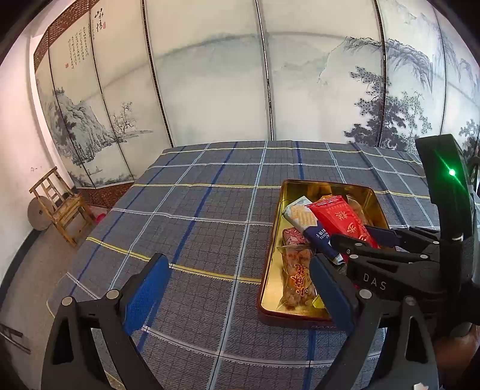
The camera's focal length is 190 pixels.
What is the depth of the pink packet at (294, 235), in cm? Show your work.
Actual size ~ 2.9 cm
Edge pixels: (282, 237), (302, 235)
Size in the image = sqrt((302 - 282)**2 + (237 - 235)**2) = 20 px
Distance = focal length * actual size / size in the image = 190 * 2.9 / 20 = 27.6 cm
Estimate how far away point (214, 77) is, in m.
0.618
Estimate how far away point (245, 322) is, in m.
0.191
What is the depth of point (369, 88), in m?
0.487
